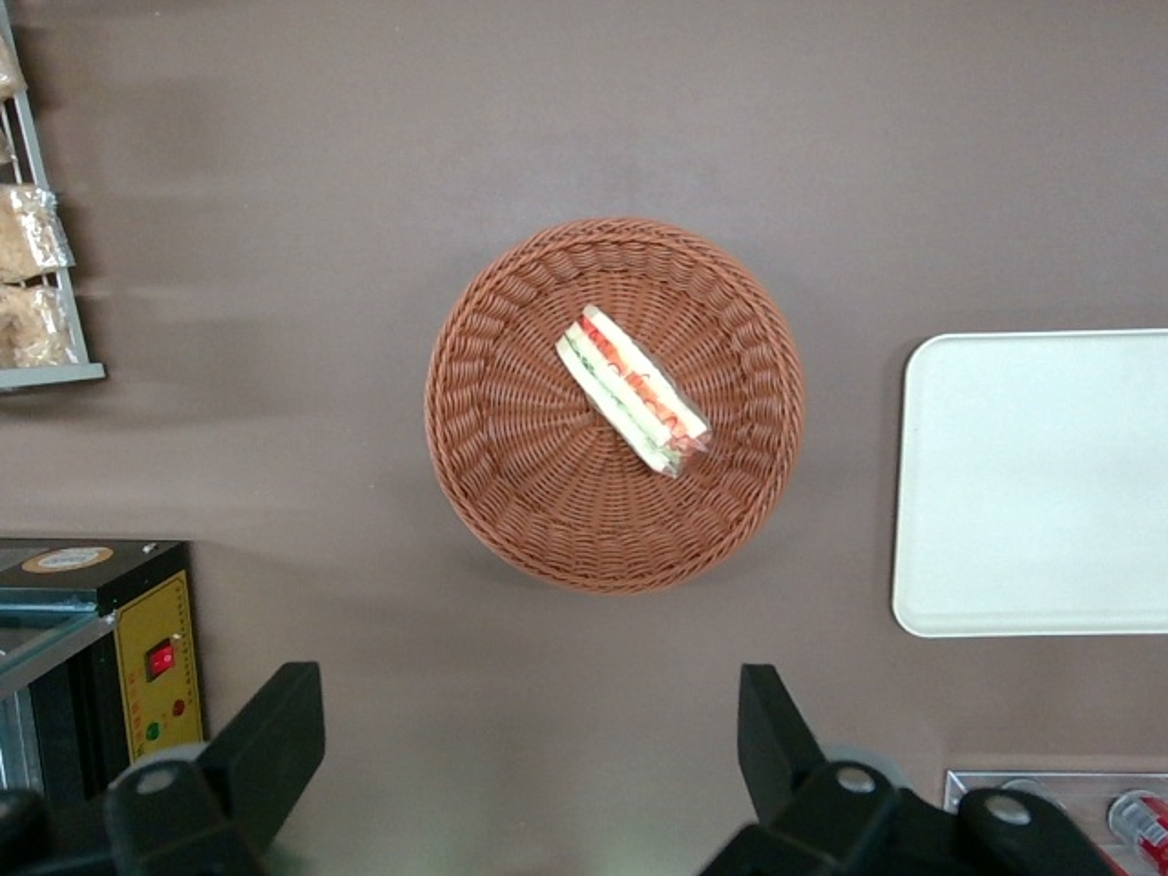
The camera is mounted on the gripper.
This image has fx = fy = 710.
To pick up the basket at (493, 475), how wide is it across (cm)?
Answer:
29.0
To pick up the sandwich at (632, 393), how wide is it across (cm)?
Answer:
5.2
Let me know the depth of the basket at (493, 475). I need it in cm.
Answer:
59.5
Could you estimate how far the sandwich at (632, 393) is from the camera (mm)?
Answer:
502
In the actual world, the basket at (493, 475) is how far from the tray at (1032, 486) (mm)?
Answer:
459
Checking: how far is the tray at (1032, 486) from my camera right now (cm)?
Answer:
60.2
